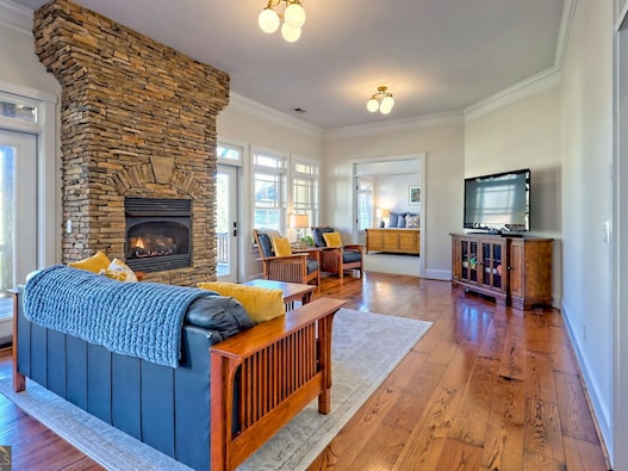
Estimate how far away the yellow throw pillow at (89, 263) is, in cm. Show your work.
Edges: (69, 266), (104, 253)
Actual span ≈ 25.4 cm
Apparent span = √((104 − 69)² + (266 − 253)²) = 37 px
Focal length ≈ 350 px
Distance = focal length × actual span ÷ apparent span = 350 × 25.4 ÷ 37 = 240.3 cm
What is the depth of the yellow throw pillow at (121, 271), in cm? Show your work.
Edges: (107, 267), (137, 280)
Actual span ≈ 22.1 cm
Apparent span = √((137 − 107)² + (280 − 267)²) = 33 px
Distance = focal length × actual span ÷ apparent span = 350 × 22.1 ÷ 33 = 234.4 cm
